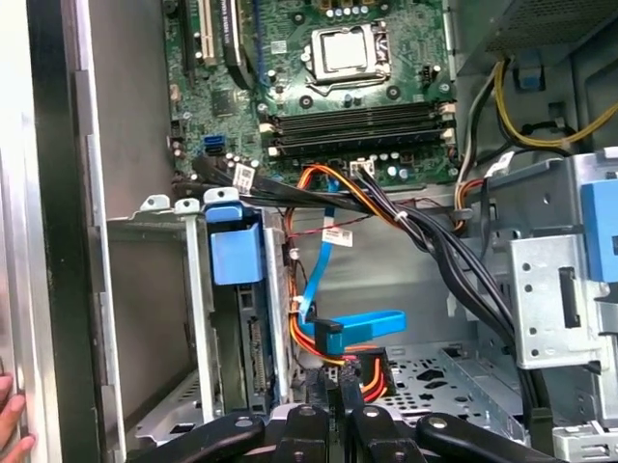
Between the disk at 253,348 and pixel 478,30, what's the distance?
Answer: 0.277 meters
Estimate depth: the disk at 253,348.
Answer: 0.195 meters
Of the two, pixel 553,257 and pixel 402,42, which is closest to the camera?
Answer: Pixel 553,257
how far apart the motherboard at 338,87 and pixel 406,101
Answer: 0.059 meters
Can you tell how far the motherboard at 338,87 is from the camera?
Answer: 0.325 meters
